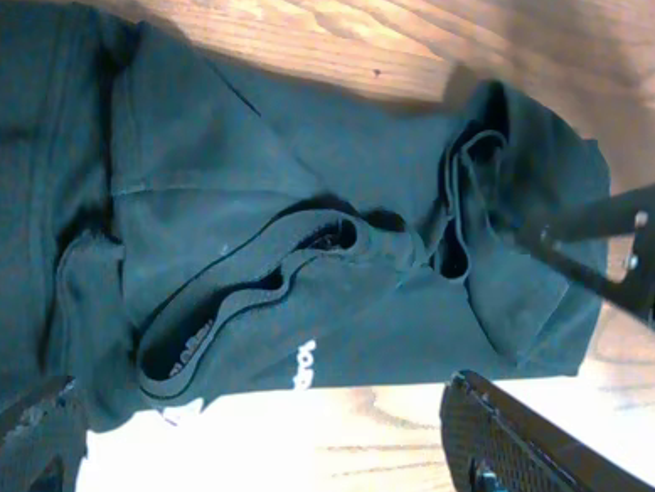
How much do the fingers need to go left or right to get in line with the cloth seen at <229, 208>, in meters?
Lining my fingers up with the cloth seen at <229, 208> takes a sideways move of 0.017 meters to the left.
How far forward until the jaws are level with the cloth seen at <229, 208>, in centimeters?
The forward distance from the fingertips along the approach axis to the cloth seen at <229, 208> is 16.4 centimeters.
